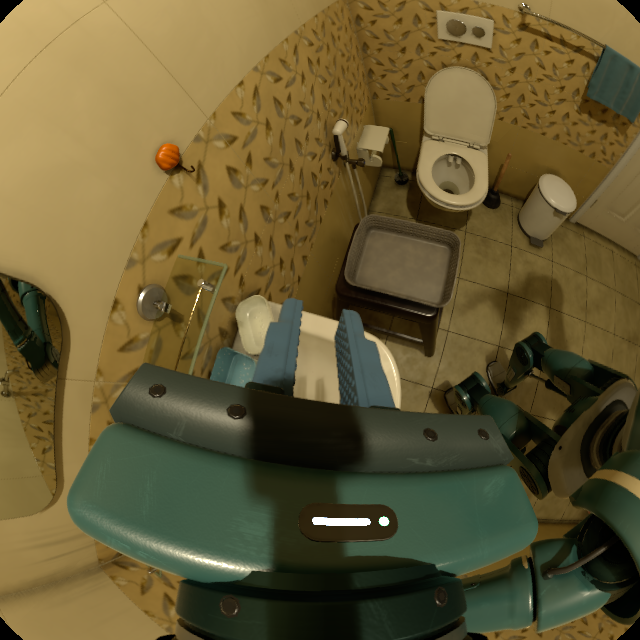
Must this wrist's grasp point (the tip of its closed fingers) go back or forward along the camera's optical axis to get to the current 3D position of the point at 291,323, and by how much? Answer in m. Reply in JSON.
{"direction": "back", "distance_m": 0.032}

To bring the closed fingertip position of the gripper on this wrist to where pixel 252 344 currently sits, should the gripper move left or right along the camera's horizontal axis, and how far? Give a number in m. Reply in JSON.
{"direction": "left", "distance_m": 0.158}

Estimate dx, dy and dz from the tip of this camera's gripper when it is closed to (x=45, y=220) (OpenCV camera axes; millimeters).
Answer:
(-323, -117, 18)

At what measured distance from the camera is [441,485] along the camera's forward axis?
0.047 m

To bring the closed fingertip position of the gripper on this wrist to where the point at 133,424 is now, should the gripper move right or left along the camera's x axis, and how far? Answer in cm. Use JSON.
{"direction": "left", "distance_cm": 4.1}

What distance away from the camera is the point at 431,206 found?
138.8 cm

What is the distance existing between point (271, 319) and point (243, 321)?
0.292 feet

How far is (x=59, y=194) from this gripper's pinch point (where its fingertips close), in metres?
0.346

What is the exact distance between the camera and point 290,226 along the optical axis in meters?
0.726

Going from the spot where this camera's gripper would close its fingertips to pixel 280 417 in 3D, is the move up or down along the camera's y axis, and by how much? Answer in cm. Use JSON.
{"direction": "down", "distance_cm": 2.3}

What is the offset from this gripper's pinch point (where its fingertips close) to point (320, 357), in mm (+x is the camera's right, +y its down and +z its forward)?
(2, 94, 502)

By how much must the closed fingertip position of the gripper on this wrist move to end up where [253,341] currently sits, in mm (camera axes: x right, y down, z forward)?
(-156, 51, 453)

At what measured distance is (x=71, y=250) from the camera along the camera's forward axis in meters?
0.219

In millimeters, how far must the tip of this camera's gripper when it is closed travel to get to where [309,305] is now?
882

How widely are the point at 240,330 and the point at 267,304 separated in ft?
0.293

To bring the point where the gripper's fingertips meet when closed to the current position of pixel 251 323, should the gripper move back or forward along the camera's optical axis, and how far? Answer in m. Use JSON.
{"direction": "forward", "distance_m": 0.464}

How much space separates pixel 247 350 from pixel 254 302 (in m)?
0.117

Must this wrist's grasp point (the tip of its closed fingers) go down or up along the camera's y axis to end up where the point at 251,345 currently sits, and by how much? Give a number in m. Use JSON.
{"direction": "down", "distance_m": 0.060}

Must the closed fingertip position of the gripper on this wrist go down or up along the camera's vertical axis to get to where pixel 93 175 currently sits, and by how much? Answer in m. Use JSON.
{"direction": "up", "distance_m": 0.184}

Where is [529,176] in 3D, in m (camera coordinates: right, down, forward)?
(1.205, -0.825, 1.012)
